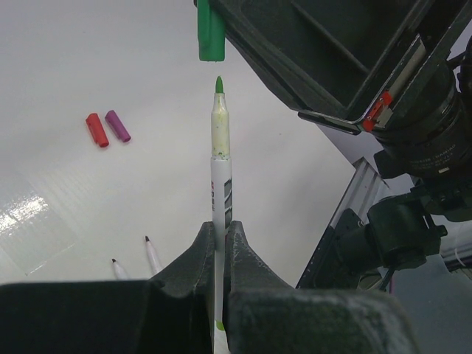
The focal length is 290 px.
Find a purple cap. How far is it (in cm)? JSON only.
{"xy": [112, 118], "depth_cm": 34.3}
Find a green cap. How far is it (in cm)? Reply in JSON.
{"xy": [210, 22], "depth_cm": 11.0}
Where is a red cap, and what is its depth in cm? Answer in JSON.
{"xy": [94, 123], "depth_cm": 32.6}
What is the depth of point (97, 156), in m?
0.318
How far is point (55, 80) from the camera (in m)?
0.336
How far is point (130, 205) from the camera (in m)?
0.311
